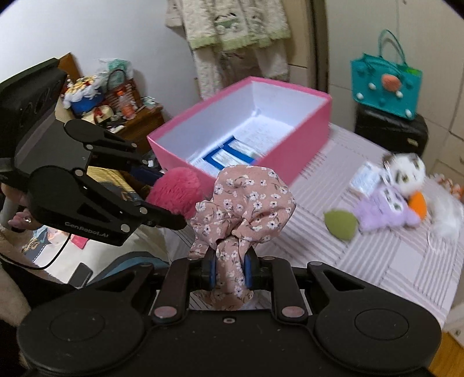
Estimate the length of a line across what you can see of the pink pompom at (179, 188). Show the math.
True size ≈ 4.4 cm
Endpoints: (168, 210), (191, 169)
Size in pixels = √((191 − 168)² + (210 − 169)²) = 47 px
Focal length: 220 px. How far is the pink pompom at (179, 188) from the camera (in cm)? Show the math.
Depth = focal length × true size ÷ size in pixels = 220 × 4.4 ÷ 47 = 20.6 cm
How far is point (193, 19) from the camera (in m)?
0.679
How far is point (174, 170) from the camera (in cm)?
20.1
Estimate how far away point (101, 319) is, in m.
0.047
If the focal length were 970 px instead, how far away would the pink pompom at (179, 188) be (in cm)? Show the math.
Depth = focal length × true size ÷ size in pixels = 970 × 4.4 ÷ 47 = 90.8 cm
